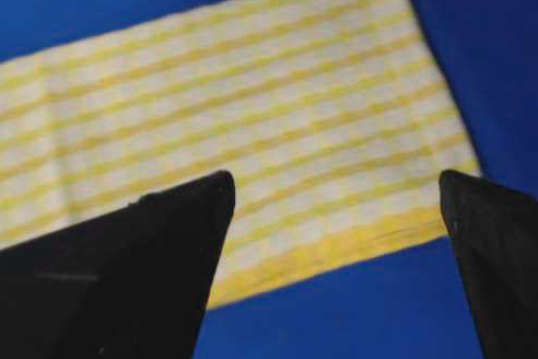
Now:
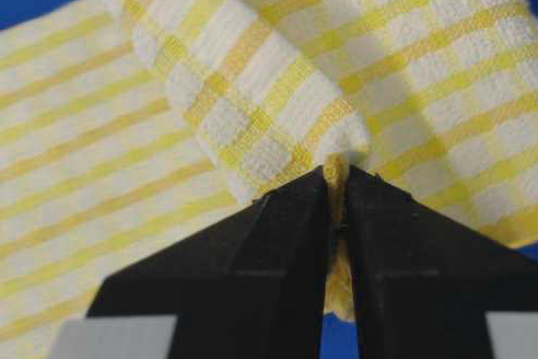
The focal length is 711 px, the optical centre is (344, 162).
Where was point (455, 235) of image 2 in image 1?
on the gripper
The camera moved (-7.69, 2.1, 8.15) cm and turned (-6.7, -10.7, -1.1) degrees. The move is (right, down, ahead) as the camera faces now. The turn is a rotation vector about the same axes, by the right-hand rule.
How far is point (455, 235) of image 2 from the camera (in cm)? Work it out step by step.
Same point in image 1: it moves with the camera, so can't triangulate
Depth: about 9.5 cm
